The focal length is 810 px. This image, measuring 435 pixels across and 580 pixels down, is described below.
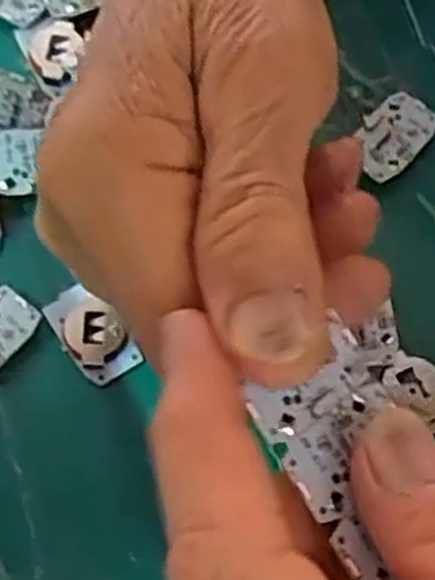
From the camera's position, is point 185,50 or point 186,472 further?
point 185,50

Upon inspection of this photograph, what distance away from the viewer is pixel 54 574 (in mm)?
207

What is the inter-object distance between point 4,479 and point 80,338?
4.4cm

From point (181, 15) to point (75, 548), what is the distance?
13.3 centimetres

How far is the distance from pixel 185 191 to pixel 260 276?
2.2 cm

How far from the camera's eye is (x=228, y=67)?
0.508 feet

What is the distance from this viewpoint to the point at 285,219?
0.487ft

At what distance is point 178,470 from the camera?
0.13 meters

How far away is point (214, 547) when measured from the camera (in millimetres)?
120

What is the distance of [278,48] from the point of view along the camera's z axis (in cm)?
15.7

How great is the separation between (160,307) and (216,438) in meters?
0.03

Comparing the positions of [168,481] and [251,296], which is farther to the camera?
[251,296]

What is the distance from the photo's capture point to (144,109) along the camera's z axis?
0.15 metres

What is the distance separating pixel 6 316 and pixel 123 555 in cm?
7.4

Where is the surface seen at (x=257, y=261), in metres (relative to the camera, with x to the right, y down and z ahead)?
(0.007, -0.005, 0.148)

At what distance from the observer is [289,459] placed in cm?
15.0

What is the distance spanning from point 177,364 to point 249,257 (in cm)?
2.4

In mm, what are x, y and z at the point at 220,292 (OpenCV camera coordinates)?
(1, 1, 149)

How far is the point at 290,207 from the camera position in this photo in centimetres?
14.9

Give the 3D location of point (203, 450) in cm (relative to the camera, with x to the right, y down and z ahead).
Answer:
(-0.2, 2.6, 13.0)
